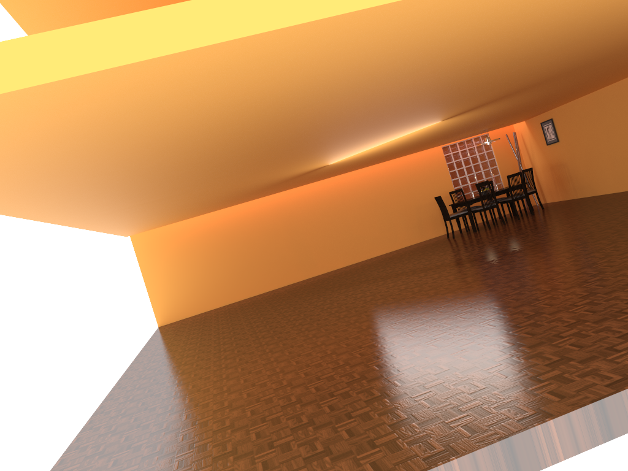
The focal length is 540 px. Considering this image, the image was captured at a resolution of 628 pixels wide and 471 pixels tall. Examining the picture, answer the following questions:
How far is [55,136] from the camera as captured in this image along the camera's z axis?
2444 mm

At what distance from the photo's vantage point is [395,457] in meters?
2.20

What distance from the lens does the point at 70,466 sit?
11.0 ft

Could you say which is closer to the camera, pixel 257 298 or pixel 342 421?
pixel 342 421

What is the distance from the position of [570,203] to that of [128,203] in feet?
25.0

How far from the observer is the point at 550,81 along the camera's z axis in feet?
19.3

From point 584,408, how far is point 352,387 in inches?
54.6

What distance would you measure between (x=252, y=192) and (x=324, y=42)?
6.08 m

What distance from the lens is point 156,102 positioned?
240 cm

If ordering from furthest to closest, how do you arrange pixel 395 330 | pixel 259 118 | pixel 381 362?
1. pixel 395 330
2. pixel 381 362
3. pixel 259 118

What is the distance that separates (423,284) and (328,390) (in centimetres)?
290

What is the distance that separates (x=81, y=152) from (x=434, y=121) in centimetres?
436

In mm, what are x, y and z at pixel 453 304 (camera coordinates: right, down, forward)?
(1176, 582, 4586)

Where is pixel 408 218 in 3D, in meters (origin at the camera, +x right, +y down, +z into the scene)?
(1.88, -0.35, 10.87)

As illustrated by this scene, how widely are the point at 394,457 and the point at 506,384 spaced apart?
73cm

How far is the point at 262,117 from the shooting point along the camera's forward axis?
3336 mm

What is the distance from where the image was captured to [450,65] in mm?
3507

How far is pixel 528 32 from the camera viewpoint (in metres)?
3.25

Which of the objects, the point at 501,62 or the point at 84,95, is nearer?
the point at 84,95

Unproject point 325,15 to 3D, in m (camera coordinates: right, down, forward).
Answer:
(0.04, -0.81, 2.01)

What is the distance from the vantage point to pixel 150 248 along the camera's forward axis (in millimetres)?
9963

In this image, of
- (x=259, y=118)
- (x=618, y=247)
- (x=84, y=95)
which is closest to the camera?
(x=84, y=95)
